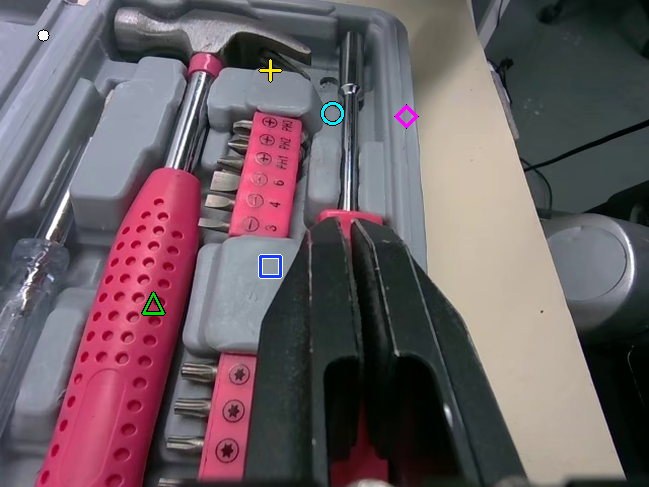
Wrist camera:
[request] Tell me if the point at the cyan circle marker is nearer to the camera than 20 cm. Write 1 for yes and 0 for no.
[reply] 1
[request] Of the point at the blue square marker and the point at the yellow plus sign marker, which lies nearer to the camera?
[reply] point at the blue square marker
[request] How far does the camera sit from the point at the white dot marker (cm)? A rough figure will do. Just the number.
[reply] 13
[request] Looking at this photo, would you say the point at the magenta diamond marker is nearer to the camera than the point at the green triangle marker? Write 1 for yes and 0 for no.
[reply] 0
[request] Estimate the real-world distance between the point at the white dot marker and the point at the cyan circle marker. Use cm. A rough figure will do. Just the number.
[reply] 10
